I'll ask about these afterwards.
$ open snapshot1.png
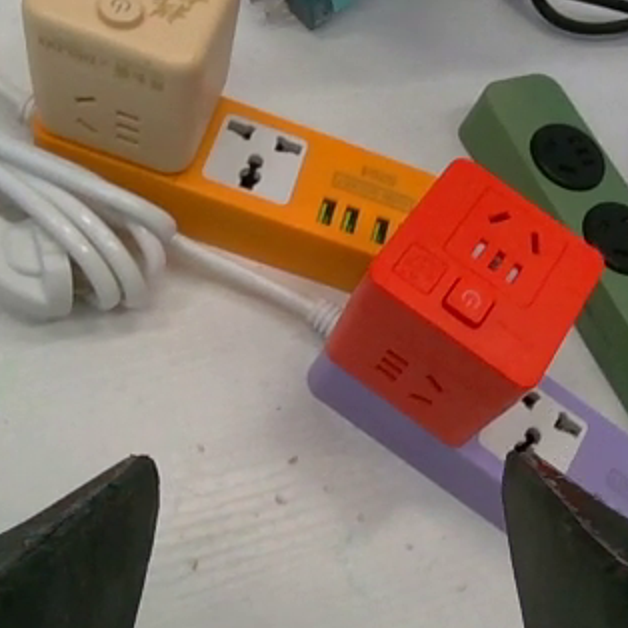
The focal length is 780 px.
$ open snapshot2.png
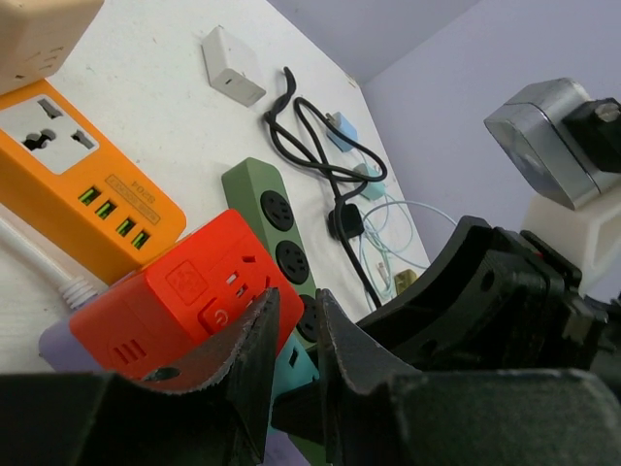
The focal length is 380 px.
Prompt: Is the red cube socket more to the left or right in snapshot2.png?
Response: left

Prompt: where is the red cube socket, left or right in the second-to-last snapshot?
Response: right

